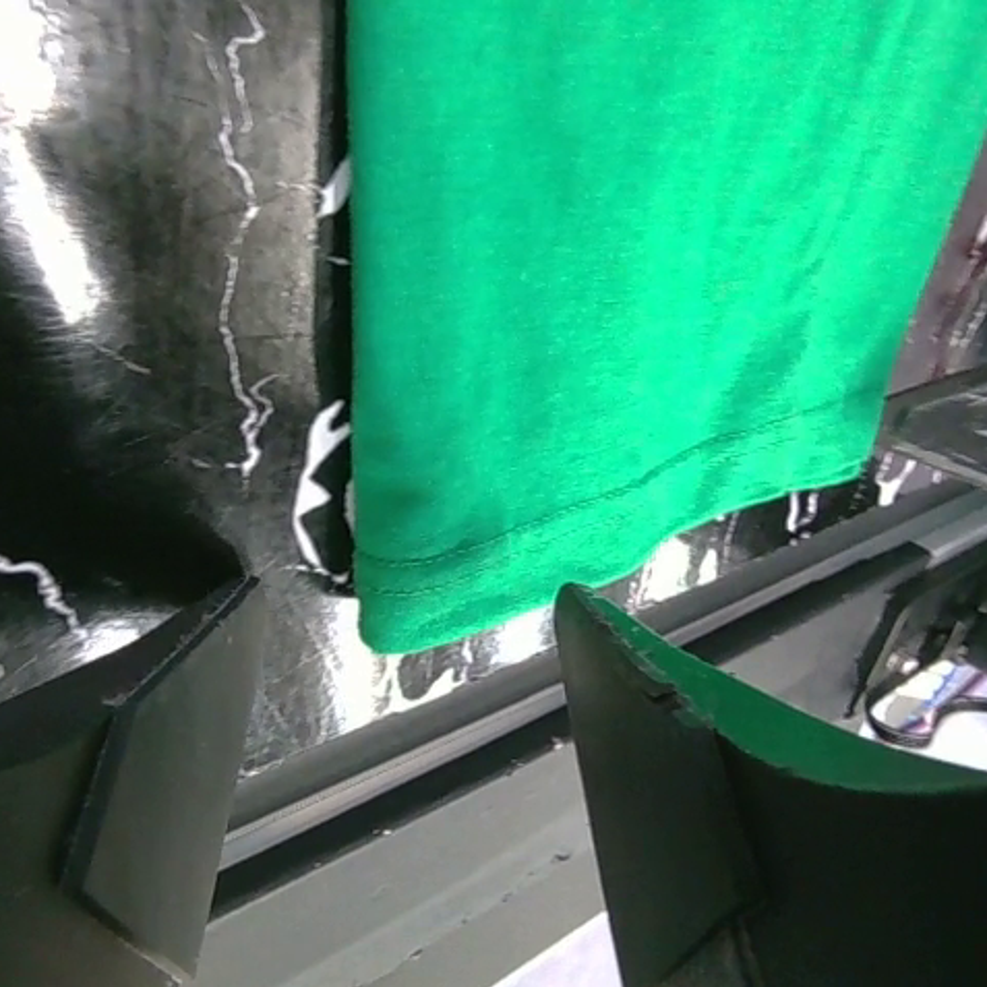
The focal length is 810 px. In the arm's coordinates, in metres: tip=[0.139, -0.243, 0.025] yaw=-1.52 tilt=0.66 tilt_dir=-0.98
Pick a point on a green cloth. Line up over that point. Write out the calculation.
Green cloth: pixel (648, 222)
Spot straight below the gripper: (387, 592)
Error right in the image ~ 0.061 m
Error up in the image ~ 0.061 m
Image right, in the arm's axes = (cos(yaw), sin(yaw)) = (cos(-1.52), sin(-1.52)) = (0.051, -0.999)
Image up, in the arm's axes = (-sin(yaw), cos(yaw)) = (0.999, 0.051)
Move = error right * image right + error up * image up = 0.061 * (0.051, -0.999) + 0.061 * (0.999, 0.051) = (0.064, -0.058) m
Target = tip + move = (0.139, -0.243) + (0.064, -0.058) = (0.203, -0.301) m
Length of the move = sqrt(0.064**2 + (-0.058)**2) = 0.086 m
Already lined up (within 0.02 m)? 0.086 >= 0.02, so no
